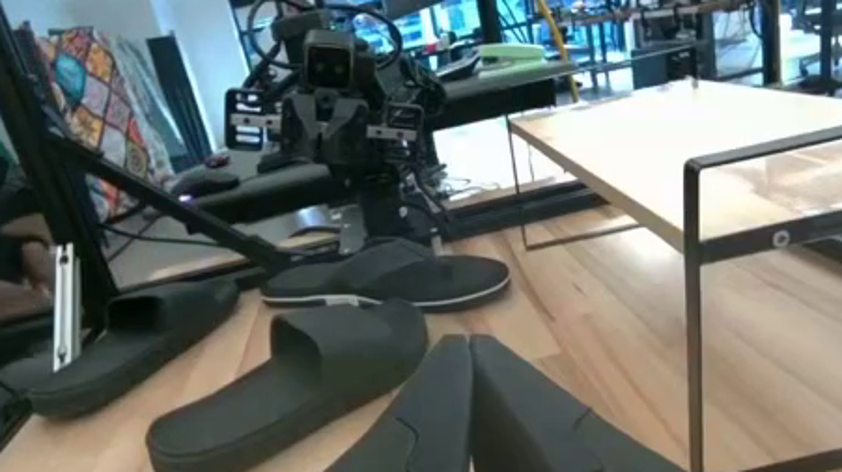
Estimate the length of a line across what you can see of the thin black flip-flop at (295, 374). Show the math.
Physical size: about 23.5 cm
Opposite edges: (150, 455), (414, 308)
Size in the image = sqrt((414 - 150)^2 + (455 - 308)^2) = 302 px
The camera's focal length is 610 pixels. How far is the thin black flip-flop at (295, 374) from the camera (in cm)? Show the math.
Distance = focal length * physical size / size in the image = 610 * 23.5 / 302 = 47.5 cm
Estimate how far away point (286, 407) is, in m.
0.422
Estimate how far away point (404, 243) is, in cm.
59.9
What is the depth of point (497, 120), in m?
1.063
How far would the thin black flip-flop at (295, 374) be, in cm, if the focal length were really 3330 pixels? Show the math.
Distance = focal length * physical size / size in the image = 3330 * 23.5 / 302 = 259.1 cm
